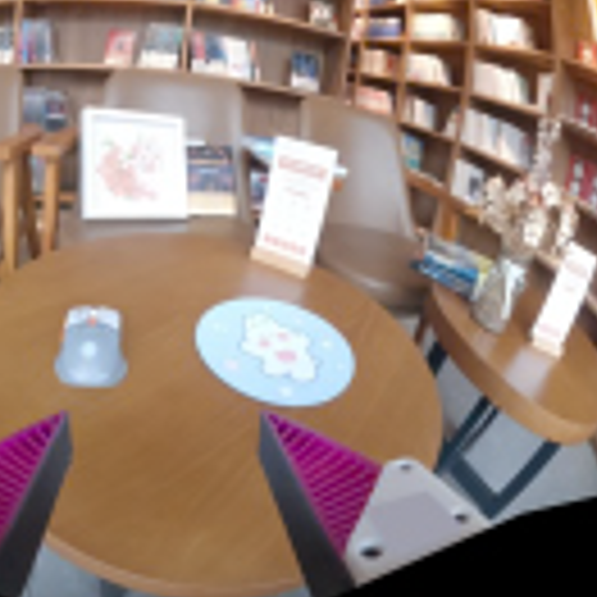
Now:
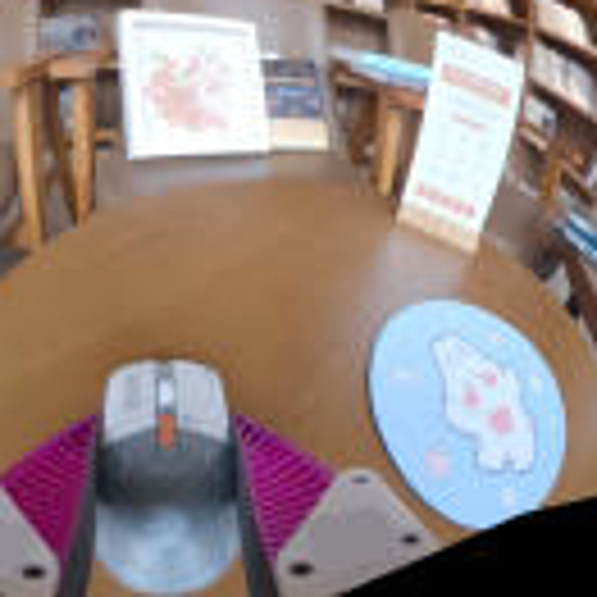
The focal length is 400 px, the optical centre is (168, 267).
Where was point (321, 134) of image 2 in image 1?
[229, 204]
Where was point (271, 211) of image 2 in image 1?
[164, 251]
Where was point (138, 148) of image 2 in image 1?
[90, 211]
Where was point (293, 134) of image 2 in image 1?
[208, 204]
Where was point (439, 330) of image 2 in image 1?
[253, 311]
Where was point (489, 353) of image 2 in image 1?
[288, 325]
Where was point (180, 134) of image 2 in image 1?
[120, 202]
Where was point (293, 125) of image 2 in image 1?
[208, 197]
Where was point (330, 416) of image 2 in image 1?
[170, 339]
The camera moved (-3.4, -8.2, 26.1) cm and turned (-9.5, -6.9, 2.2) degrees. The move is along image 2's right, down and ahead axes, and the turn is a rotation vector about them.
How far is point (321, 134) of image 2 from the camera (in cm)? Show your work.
In image 1: (229, 204)
Lens distortion: too large to triangulate
Depth by eye ≈ 78.4 cm
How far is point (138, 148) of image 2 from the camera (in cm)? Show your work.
In image 1: (90, 211)
Lens distortion: small
With the camera's turn undone = (90, 211) rotated by (9.5, 6.9, -2.2) degrees = (134, 145)
Parallax in x = 134 - 138 = -4 px, too small to triangulate
Depth by eye ≈ 70.1 cm
